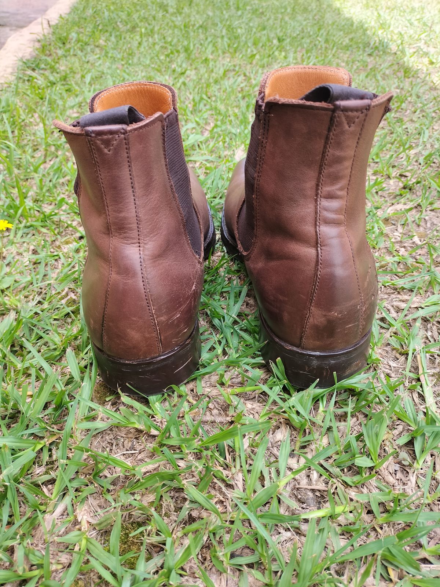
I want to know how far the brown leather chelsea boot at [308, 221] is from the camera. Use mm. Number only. 297
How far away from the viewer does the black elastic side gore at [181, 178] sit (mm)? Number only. 334
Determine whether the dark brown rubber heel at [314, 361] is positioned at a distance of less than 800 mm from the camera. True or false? True
